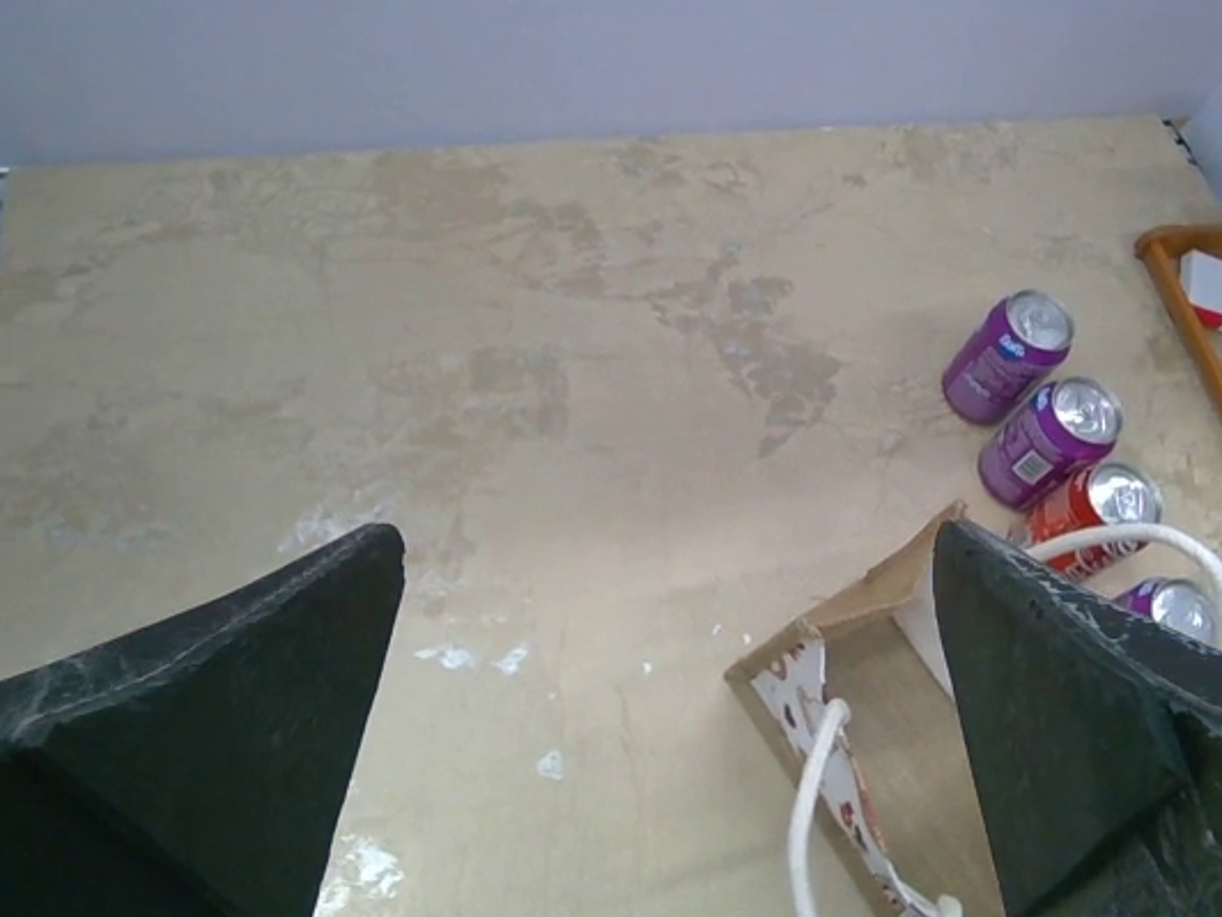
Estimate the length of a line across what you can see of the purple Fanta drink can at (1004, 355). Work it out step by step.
Actual size ≈ 11.8 cm
Edge pixels: (952, 408), (1056, 304)
Size in the image = √((1056 - 952)² + (408 - 304)²) = 147 px
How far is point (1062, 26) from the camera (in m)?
0.86
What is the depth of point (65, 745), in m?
0.07
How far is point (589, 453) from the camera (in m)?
0.66
